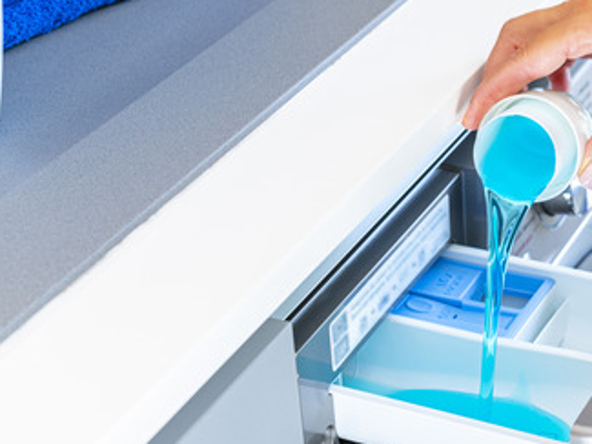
**distance from camera to the measuring cap (meters)? Reply in plain English.**
Along the camera's viewing axis, the measuring cap is 1.2 meters out.

**0.086 meters wide hole, the measuring cap pass or not
Reply YES or NO.**
YES

